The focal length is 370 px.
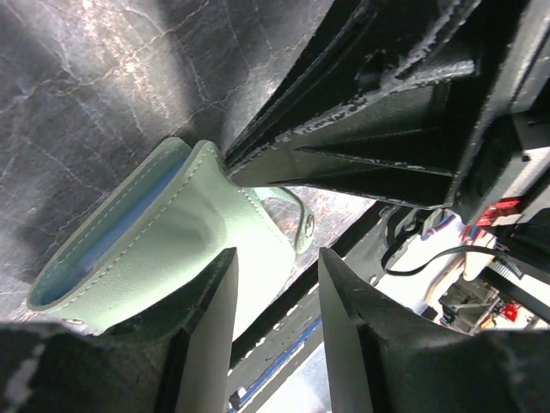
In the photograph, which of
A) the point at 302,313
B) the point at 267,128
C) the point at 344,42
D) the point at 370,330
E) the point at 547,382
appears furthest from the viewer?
the point at 302,313

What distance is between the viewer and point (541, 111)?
3.13 inches

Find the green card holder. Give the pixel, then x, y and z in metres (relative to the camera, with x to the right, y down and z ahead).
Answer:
(161, 228), at (-0.039, 0.008, 0.131)

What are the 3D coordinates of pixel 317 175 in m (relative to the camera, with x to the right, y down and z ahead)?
(0.016, -0.011, 0.136)

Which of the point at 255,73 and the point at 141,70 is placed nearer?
the point at 141,70

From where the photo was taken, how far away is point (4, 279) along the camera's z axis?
0.390 ft

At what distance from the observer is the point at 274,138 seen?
11.4cm

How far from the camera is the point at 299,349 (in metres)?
0.340

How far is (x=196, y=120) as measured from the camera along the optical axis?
5.30 inches

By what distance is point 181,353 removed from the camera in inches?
2.45

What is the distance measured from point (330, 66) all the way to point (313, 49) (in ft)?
0.037

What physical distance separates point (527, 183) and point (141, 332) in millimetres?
98

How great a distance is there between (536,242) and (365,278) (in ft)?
0.477

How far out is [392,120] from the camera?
0.350 ft

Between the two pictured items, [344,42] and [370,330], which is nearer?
[370,330]

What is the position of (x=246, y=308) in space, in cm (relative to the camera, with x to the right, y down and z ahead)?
(-1.5, 5.3, 19.5)

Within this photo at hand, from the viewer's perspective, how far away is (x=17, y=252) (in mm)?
117

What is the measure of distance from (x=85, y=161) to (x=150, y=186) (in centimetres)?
2.5
